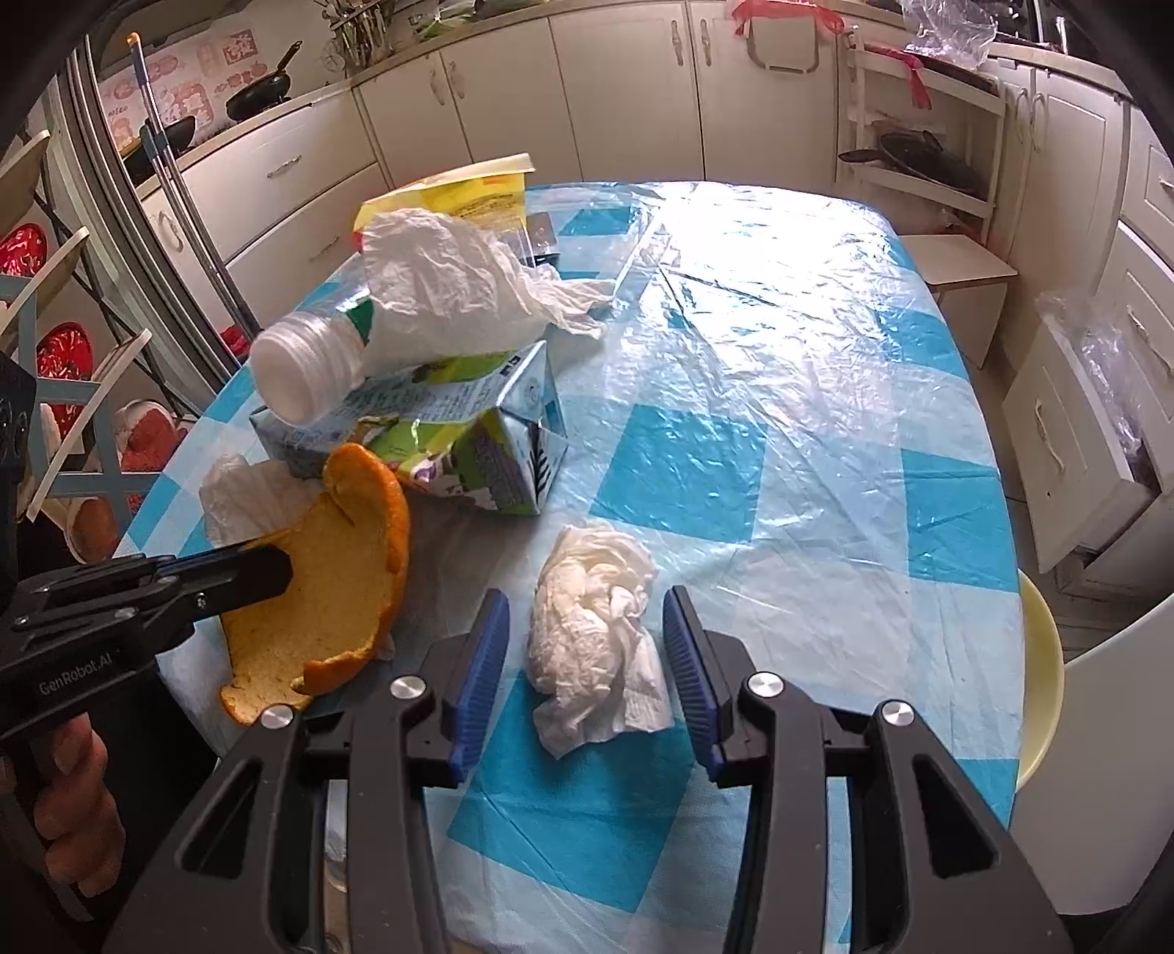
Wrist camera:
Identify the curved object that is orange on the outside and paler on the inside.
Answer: It is a piece of orange peel.
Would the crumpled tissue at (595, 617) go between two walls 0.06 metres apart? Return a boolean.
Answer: True
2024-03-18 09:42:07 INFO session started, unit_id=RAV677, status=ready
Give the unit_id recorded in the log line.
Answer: RAV677
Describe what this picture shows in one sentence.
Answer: A gripper reaches toward a crumpled white tissue on a table with a blue and white checked cover, with other litter on the left and kitchen cabinets behind.
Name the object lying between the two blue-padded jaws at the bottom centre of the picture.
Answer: It is a crumpled white tissue.
